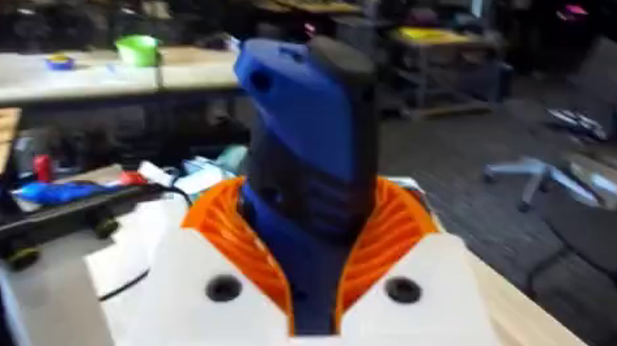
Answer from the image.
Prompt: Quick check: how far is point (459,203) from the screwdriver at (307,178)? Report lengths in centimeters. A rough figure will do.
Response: 297 centimeters

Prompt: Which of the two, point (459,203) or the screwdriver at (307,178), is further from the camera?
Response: point (459,203)

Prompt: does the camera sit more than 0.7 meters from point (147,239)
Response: yes

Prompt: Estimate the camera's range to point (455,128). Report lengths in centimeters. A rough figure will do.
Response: 422 centimeters

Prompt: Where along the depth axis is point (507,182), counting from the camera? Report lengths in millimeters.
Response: 3243 millimeters

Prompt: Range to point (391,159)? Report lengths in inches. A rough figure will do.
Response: 138 inches

